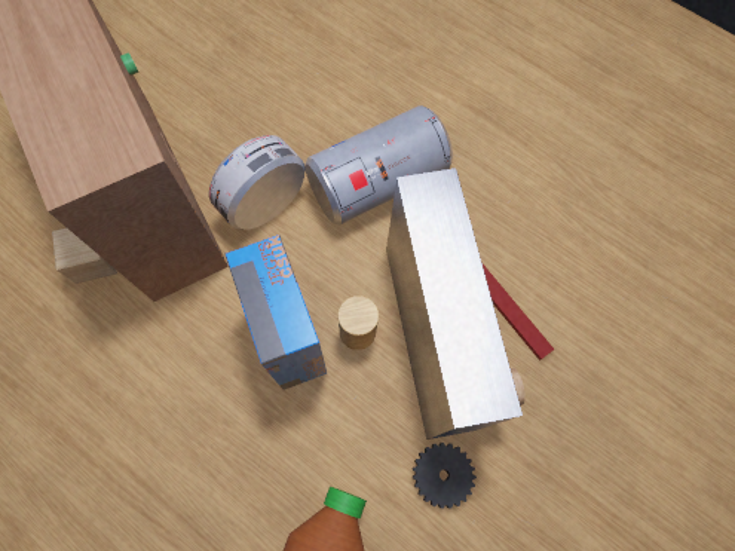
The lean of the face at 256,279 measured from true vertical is 90°.
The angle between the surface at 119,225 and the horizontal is 90°.
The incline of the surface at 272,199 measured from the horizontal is 90°.
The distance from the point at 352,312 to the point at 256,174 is 0.136 m.
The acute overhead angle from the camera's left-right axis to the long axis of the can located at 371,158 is 29°.
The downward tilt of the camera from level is 70°.
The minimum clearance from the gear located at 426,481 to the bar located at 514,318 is 0.105 m.
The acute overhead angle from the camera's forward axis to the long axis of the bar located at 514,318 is 40°.
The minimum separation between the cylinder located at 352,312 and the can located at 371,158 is 0.078 m.
